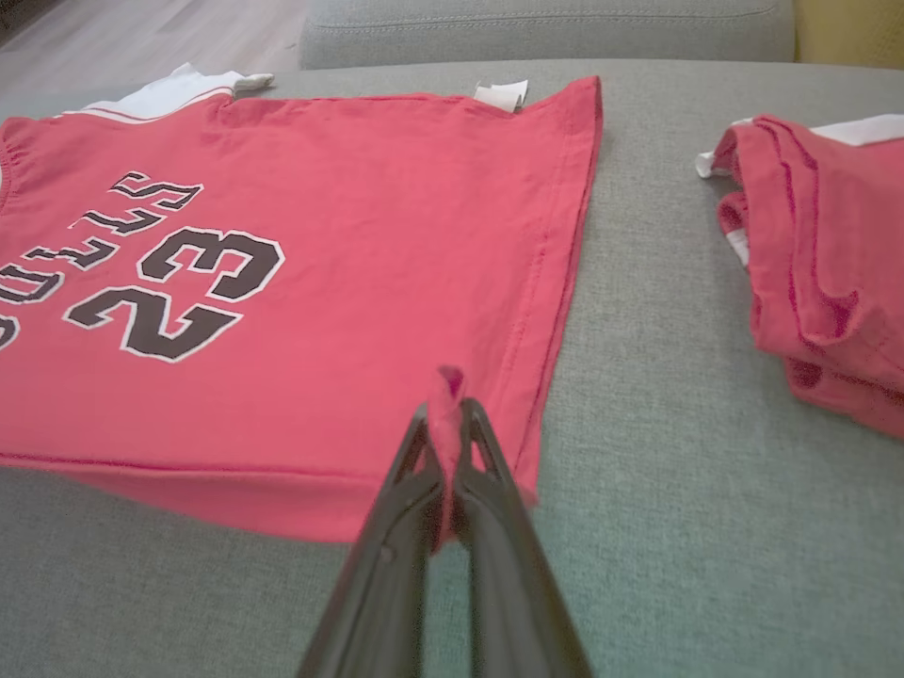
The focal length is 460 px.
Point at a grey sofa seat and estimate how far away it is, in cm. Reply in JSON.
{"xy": [360, 31], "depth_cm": 51.1}
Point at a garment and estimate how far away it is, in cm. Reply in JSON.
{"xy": [213, 274], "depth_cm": 23.3}
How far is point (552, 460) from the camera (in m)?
0.17
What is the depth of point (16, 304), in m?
0.23
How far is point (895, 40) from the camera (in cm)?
36.7
